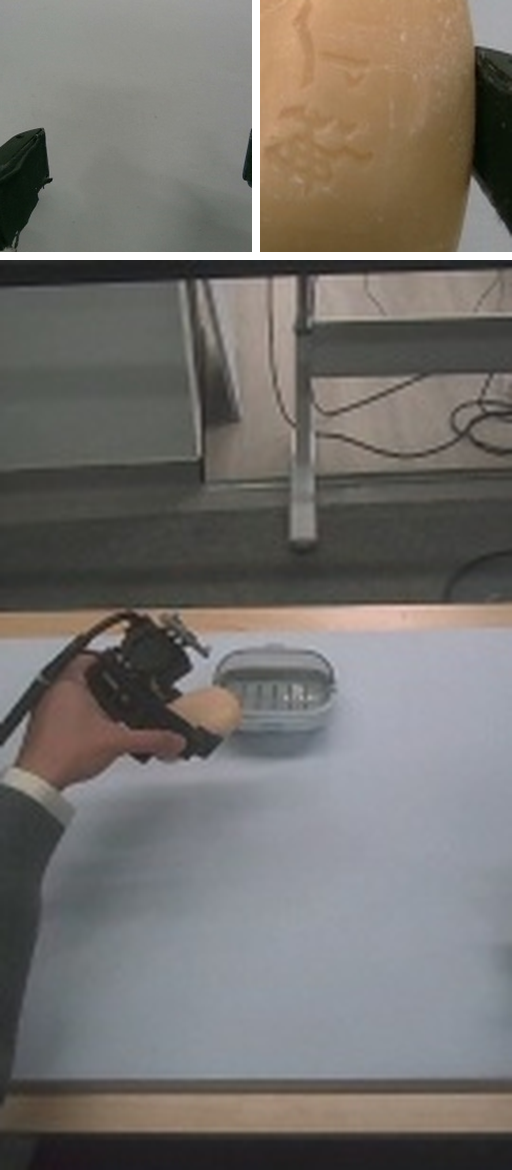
In this image, the depth of the soap at (318, 119) is roughly 3.0 in.
Of the spot at (265, 186) and the spot at (478, 1), the lower depth value goes to the spot at (265, 186).
The estimated distance from the spot at (446, 132) to the soap at (318, 119) is 0.9 in.
The distance between the lens and the spot at (314, 72) is 3.0 in.
The camera is separated from the spot at (416, 151) by 3.3 in.
The camera is separated from the spot at (483, 65) by 4.0 in.
The segment joining the spot at (478, 1) and the spot at (265, 186) has a length of 6.7 in.
Along the camera's viewing axis, the spot at (446, 132) is 3.5 in out.
